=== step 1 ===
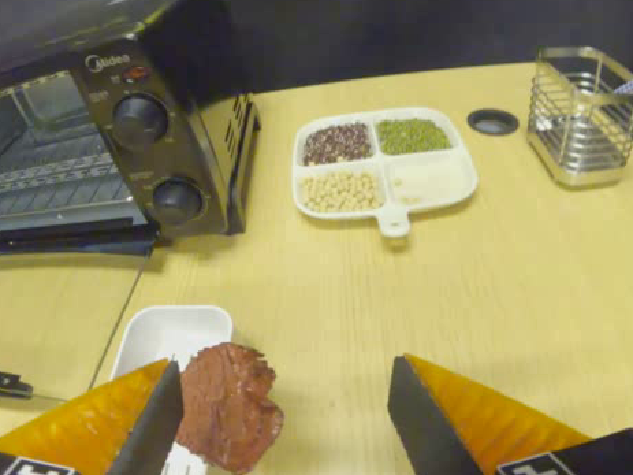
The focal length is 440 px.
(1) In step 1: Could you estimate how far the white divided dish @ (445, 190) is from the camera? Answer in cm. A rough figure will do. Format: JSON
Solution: {"answer_cm": 34}
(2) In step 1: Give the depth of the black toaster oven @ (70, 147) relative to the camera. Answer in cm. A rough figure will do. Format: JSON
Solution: {"answer_cm": 42}
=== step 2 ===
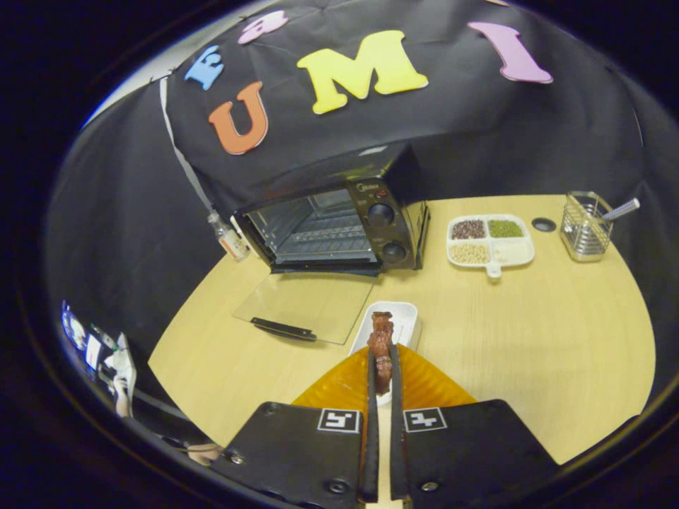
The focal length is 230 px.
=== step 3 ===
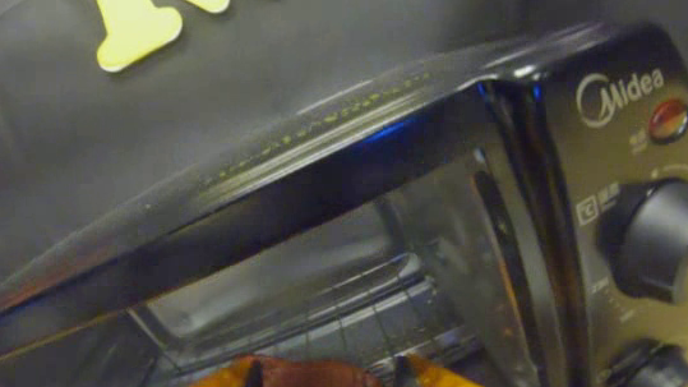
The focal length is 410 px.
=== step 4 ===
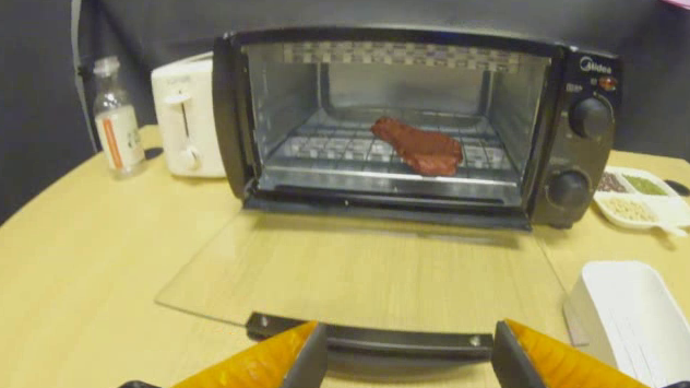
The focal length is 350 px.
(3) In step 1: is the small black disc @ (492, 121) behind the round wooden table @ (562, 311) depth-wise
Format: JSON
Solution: {"answer": true}
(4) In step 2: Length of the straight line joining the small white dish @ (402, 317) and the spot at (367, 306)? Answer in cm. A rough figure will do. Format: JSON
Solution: {"answer_cm": 8}
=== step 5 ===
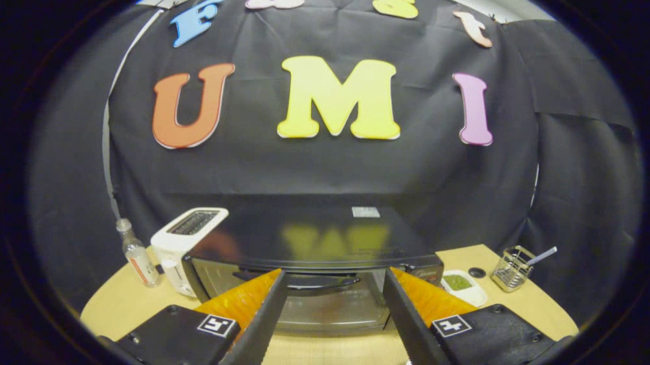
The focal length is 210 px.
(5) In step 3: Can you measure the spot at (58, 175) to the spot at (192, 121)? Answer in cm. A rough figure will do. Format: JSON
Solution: {"answer_cm": 20}
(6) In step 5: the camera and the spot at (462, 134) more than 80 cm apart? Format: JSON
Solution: {"answer": false}
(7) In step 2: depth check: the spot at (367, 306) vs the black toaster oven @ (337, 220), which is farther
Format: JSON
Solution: {"answer": "black toaster oven @ (337, 220)"}
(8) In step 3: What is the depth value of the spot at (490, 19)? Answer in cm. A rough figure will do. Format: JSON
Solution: {"answer_cm": 45}
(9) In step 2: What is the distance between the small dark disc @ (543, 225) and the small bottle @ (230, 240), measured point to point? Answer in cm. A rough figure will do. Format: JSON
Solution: {"answer_cm": 82}
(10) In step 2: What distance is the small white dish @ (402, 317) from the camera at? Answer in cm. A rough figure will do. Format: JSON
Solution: {"answer_cm": 28}
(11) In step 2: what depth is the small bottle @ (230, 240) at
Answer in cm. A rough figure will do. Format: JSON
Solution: {"answer_cm": 66}
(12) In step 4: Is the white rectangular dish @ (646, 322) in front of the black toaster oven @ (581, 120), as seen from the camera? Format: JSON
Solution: {"answer": true}
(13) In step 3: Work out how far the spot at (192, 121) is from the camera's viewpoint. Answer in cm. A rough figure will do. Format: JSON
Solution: {"answer_cm": 44}
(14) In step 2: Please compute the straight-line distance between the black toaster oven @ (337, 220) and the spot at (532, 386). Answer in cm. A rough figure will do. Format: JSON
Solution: {"answer_cm": 52}
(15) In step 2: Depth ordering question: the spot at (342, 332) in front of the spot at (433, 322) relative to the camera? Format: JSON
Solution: {"answer": false}
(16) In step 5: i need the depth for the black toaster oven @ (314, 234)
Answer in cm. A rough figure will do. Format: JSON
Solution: {"answer_cm": 29}
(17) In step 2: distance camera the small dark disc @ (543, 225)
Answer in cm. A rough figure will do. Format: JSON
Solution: {"answer_cm": 31}
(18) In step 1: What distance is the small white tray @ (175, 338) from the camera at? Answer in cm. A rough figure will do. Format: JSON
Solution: {"answer_cm": 25}
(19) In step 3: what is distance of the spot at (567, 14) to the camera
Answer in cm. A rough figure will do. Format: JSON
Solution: {"answer_cm": 46}
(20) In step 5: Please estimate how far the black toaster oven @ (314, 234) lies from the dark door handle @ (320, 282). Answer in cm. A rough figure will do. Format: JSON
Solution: {"answer_cm": 11}
